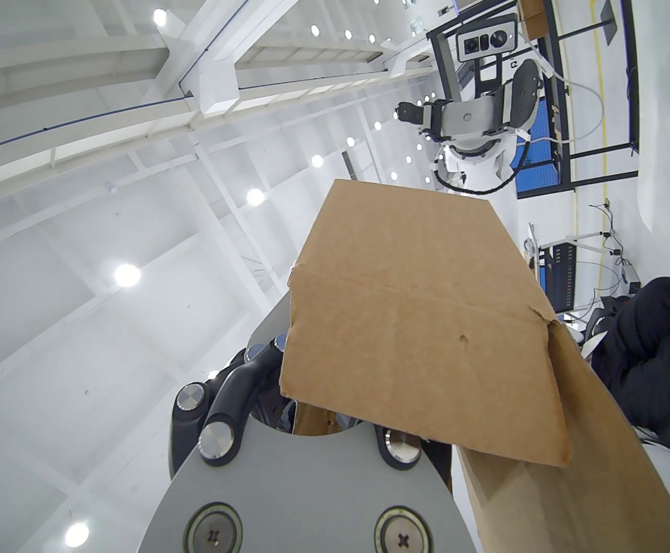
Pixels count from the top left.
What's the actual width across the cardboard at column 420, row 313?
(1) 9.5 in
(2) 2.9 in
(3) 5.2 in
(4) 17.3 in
(2) 2.9 in
